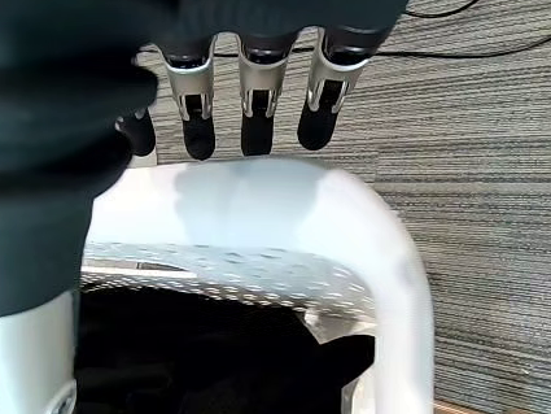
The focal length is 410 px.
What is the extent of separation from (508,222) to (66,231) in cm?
61.7

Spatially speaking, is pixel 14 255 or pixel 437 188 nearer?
pixel 14 255

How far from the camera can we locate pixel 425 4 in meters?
0.731

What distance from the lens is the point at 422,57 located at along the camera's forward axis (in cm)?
70.4

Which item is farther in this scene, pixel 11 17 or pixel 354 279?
pixel 354 279

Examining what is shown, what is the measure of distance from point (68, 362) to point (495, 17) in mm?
763

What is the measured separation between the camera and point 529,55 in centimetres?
63.7

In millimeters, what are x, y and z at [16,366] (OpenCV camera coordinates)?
(-38, 23, 54)

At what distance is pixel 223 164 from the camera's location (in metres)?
0.093

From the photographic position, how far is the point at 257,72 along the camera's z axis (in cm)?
16.1

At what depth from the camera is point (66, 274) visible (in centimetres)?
5.8

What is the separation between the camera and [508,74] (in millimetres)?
640

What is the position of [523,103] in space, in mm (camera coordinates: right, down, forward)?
(327, -135, 620)

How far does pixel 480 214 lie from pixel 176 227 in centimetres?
58.0

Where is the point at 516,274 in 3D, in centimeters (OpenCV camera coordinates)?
(29.8, 8.7, 55.3)

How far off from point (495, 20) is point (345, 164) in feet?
0.929

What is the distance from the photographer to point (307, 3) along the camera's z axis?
0.082 m

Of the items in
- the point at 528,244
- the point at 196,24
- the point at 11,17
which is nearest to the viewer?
the point at 11,17

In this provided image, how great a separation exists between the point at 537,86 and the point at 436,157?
0.147 m

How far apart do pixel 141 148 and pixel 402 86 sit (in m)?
0.621

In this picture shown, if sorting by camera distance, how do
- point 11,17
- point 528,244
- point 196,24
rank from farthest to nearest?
point 528,244 > point 196,24 > point 11,17

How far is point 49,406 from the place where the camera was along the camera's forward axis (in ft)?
0.196
